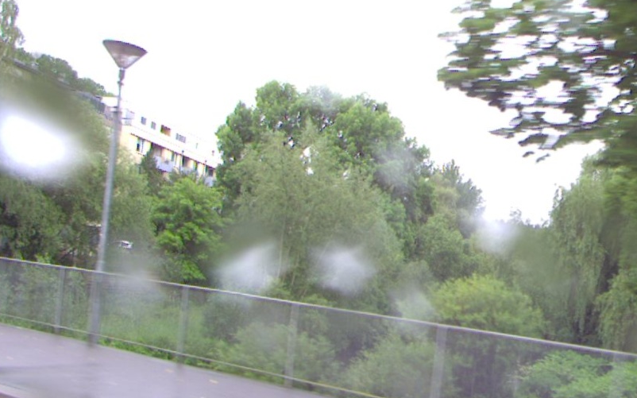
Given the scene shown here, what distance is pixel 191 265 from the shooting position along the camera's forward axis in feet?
233

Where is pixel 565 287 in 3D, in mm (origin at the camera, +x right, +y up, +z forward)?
(17184, -5774, 52285)

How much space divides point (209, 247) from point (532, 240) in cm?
2955

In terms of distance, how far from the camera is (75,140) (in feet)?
174

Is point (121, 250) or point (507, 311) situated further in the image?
point (121, 250)

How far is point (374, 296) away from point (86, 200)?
19394 millimetres

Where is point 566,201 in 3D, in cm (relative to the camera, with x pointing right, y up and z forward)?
(1739, -4, 5332)

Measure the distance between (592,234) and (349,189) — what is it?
1675cm

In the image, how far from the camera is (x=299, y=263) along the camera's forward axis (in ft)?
163

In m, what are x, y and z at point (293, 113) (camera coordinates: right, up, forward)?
(-2.10, 8.16, 81.76)

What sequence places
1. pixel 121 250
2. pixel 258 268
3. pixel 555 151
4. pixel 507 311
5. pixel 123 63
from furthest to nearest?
pixel 121 250 > pixel 258 268 > pixel 507 311 > pixel 123 63 > pixel 555 151

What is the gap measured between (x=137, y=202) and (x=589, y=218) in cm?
3083

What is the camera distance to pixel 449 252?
72.0 metres

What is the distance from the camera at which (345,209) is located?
49.8m

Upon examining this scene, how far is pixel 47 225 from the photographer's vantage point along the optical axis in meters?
50.4

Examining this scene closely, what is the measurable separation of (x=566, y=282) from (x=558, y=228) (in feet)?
12.9

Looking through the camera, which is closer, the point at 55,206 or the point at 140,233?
the point at 55,206

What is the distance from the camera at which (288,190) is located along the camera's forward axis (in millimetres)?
51054

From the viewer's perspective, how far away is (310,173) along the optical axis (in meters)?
55.7

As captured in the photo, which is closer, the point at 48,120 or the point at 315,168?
the point at 315,168

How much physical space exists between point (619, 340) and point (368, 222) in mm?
17772

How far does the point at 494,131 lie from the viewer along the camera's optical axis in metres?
9.00

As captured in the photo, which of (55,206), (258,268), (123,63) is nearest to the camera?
(123,63)
